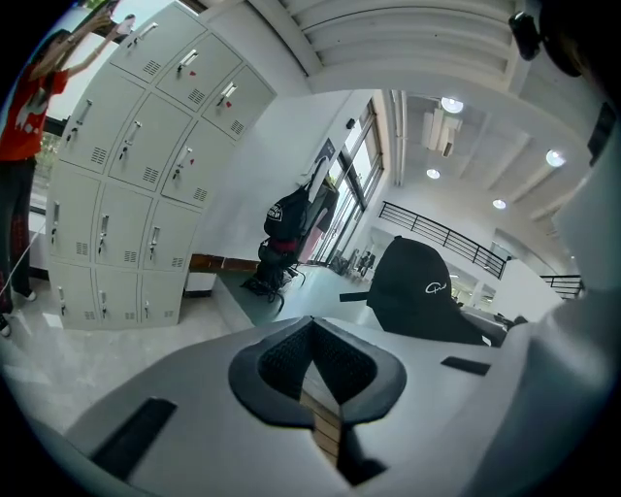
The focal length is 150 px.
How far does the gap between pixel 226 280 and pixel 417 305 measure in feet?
5.300

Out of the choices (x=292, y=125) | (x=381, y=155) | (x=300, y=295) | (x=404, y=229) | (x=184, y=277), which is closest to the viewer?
(x=184, y=277)

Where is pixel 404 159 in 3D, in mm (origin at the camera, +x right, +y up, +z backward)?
(3437, 3245, -4416)

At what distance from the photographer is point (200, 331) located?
96.3 cm

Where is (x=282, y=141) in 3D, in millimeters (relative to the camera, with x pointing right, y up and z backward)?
(-314, 1178, -1405)

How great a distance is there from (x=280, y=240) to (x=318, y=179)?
2.226 ft

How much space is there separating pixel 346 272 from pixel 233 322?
4.686m

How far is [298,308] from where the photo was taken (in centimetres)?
164.3

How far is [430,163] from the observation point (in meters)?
4.598

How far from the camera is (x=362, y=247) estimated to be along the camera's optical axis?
6280mm

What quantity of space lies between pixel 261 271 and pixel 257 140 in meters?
1.296

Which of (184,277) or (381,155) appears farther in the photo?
(381,155)

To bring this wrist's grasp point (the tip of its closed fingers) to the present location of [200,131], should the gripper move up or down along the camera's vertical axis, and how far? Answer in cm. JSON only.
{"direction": "up", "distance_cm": 65.6}

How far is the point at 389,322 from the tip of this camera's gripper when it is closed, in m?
0.191

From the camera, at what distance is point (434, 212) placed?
5.087 meters

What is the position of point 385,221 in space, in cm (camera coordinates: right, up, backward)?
(319.4, 109.2, -584.2)

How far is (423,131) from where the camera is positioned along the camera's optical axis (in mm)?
3118

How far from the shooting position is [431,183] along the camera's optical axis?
521.0 cm

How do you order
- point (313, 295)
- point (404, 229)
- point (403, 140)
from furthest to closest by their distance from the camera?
1. point (404, 229)
2. point (403, 140)
3. point (313, 295)

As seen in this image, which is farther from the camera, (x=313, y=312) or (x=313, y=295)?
(x=313, y=295)

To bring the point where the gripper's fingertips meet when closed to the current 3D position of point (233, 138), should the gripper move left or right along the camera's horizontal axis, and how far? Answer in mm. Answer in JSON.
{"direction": "left", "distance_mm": 466}

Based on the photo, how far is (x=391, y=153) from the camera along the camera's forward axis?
14.163 ft

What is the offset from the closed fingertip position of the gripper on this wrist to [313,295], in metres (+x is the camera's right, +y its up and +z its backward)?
(0.035, -0.707, -2.123)

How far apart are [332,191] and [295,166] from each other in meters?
0.654

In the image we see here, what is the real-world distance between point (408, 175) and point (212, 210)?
7783 mm

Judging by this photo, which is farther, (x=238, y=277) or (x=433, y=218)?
(x=433, y=218)

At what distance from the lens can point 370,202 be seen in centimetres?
540.6
